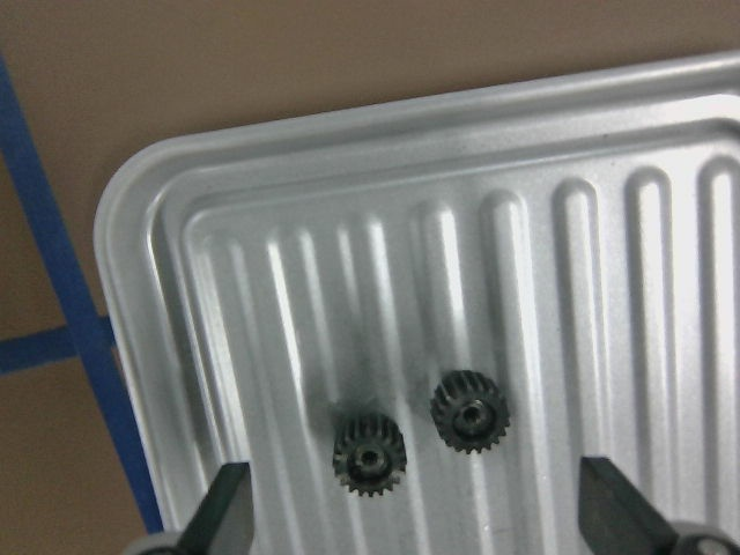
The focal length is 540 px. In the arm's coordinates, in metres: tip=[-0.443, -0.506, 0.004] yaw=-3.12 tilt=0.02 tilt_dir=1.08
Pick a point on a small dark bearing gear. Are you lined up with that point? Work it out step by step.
Small dark bearing gear: pixel (468, 405)
Going straight down, the gripper lands at: (410, 461)
Error right in the picture ≈ 0.016 m
Error up in the picture ≈ 0.022 m
Picture right, in the arm's axes = (cos(yaw), sin(yaw)) = (cos(-3.12), sin(-3.12)) = (-1.000, -0.022)
Picture up, in the arm's axes = (-sin(yaw), cos(yaw)) = (0.022, -1.000)
Move = error right × picture right + error up × picture up = 0.016 × (-1.000, -0.022) + 0.022 × (0.022, -1.000) = (-0.016, -0.022) m
Goal = tip + move = (-0.443, -0.506) + (-0.016, -0.022) = (-0.459, -0.528) m
Length of the move = √((-0.016)² + (-0.022)²) = 0.027 m
Lined up (within 0.02 m)? 0.027 ≥ 0.02, so no
